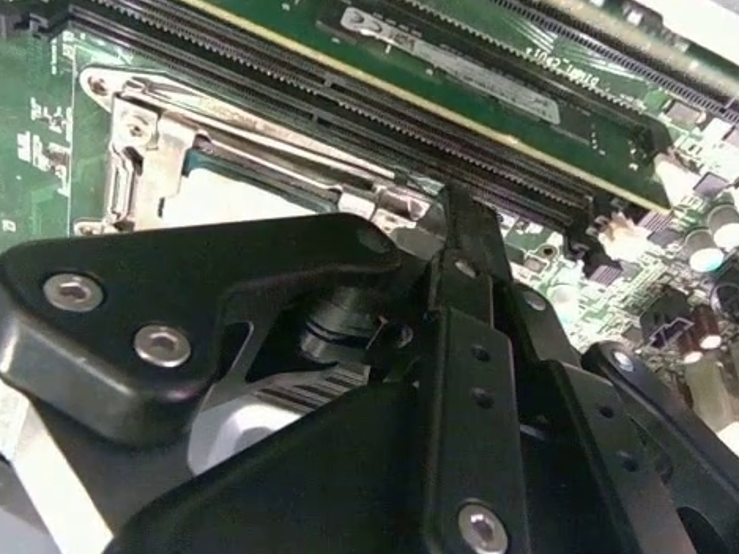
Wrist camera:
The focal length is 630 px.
(1) What is the depth value of pixel x=632, y=123? Report lengths in centimetres.
Solution: 13.7 cm
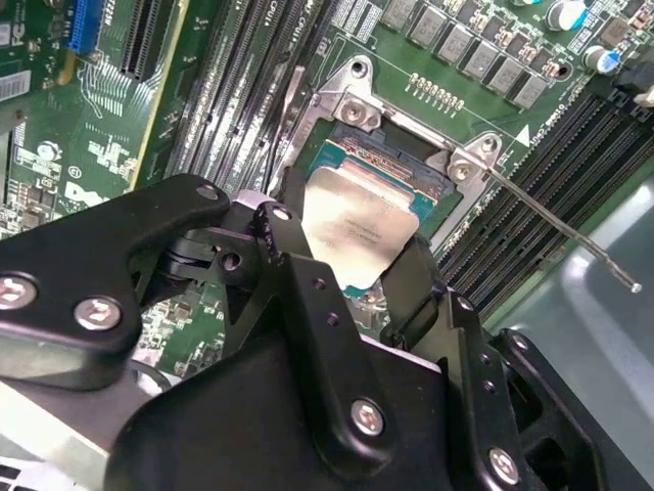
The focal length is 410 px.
(2) What is the depth value of pixel x=252, y=407? Report lengths in centimetres.
Solution: 6.2 cm
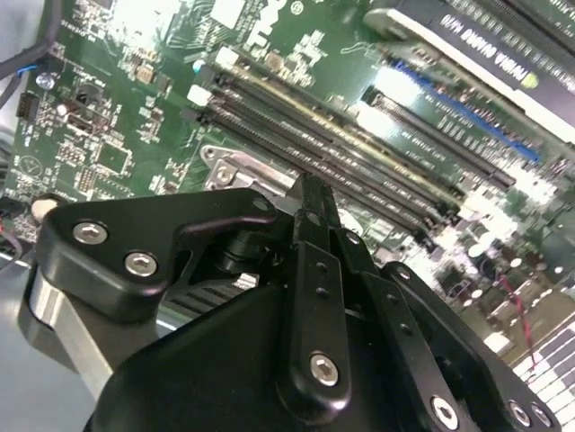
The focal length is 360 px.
(3) What is the depth value of pixel x=63, y=146? Report lengths in centimetres.
Solution: 19.5 cm
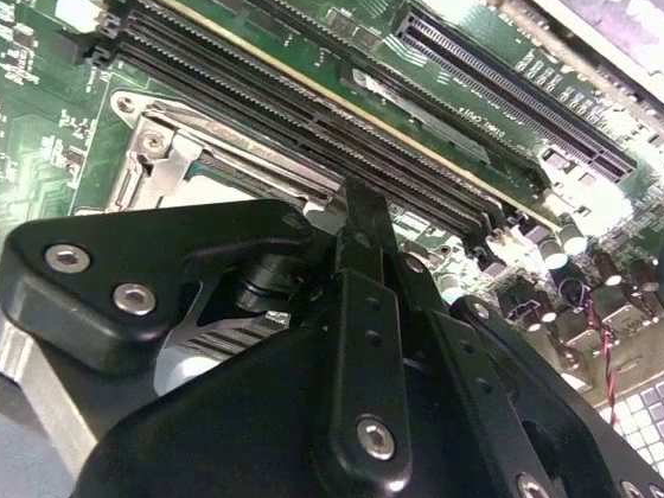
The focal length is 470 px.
(4) What is the depth value of pixel x=222, y=186? Report lengths in centimetres.
Solution: 16.1 cm
